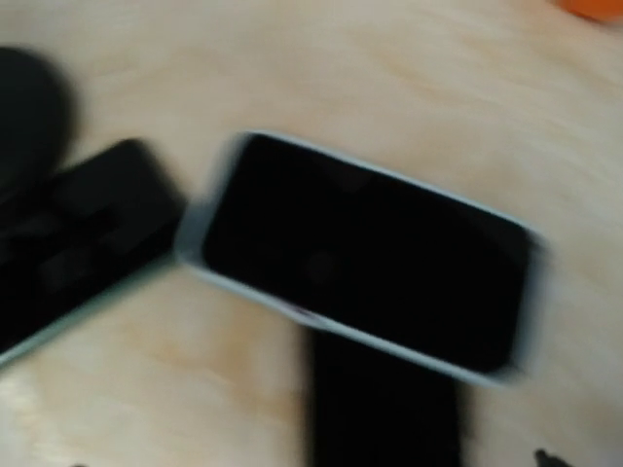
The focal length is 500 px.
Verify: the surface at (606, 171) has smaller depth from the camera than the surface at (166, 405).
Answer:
nope
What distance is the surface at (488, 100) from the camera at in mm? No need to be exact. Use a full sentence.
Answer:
The estimated depth of the surface at (488, 100) from the camera is 268 millimeters.
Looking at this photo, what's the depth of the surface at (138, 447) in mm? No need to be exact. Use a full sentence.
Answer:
The image puts the surface at (138, 447) at a depth of 195 millimeters.
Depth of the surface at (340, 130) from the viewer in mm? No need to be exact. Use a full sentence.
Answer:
The camera sees the surface at (340, 130) at a depth of 255 millimeters.
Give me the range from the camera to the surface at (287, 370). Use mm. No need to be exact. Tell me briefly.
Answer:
The surface at (287, 370) is at a depth of 210 millimeters.
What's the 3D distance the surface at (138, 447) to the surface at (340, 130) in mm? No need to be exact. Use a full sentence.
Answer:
The distance of the surface at (138, 447) from the surface at (340, 130) is about 179 millimeters.
